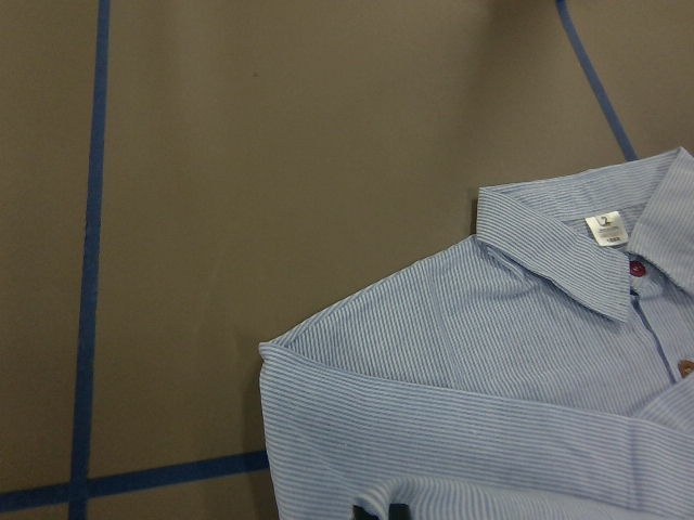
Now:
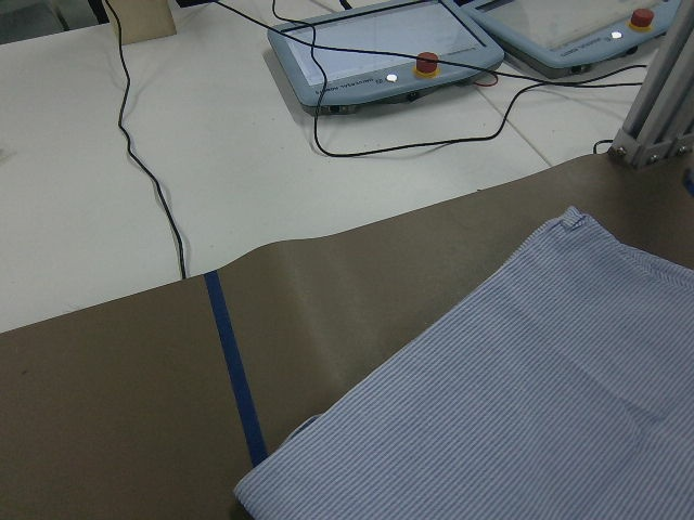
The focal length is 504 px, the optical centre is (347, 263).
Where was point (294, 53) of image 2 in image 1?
out of view
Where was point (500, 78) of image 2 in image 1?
out of view
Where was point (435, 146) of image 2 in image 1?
out of view
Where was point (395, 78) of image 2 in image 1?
out of view
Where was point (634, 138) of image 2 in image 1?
out of view
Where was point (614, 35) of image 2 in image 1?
out of view
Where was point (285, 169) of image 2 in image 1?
out of view
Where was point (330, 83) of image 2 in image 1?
out of view
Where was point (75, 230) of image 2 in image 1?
out of view
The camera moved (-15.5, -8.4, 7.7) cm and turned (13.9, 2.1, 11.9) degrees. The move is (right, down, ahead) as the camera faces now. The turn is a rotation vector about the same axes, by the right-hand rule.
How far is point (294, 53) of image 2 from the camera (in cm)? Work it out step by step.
Match in image 1: out of view, so can't triangulate
Depth ≈ 71.5 cm
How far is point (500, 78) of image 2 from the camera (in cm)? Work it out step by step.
Match in image 1: out of view, so can't triangulate
Depth ≈ 71.9 cm
